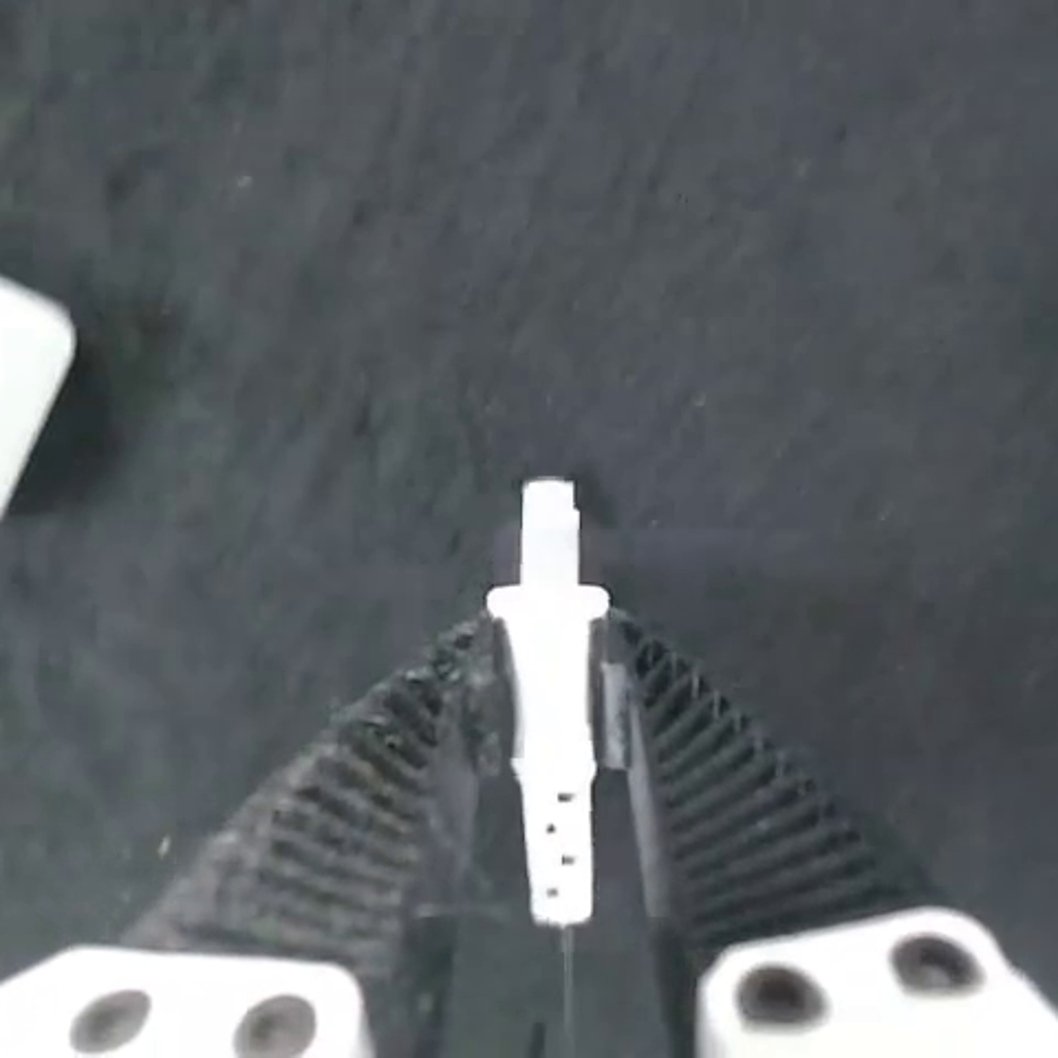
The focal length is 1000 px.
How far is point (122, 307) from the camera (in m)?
0.124
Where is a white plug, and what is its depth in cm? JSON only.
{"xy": [543, 611], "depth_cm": 11.8}
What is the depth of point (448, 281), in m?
0.128
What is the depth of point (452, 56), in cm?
12.4
